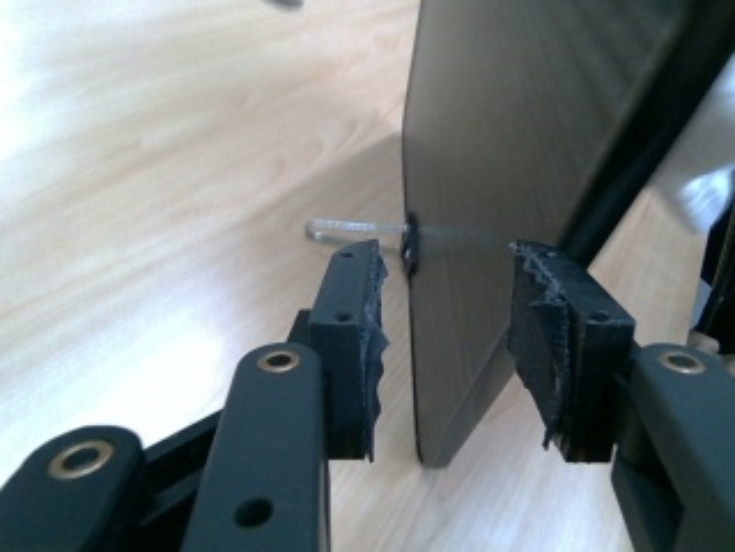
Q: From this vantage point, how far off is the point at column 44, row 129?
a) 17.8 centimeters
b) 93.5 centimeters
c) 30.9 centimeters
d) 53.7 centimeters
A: c) 30.9 centimeters
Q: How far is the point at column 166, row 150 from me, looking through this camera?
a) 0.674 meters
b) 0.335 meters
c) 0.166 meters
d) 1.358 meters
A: b) 0.335 meters
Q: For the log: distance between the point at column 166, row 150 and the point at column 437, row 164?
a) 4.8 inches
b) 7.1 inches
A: b) 7.1 inches
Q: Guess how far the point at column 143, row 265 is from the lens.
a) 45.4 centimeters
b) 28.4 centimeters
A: b) 28.4 centimeters
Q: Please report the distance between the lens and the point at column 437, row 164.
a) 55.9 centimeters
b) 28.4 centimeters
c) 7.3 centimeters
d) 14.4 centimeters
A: b) 28.4 centimeters
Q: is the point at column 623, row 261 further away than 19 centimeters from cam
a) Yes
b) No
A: a) Yes
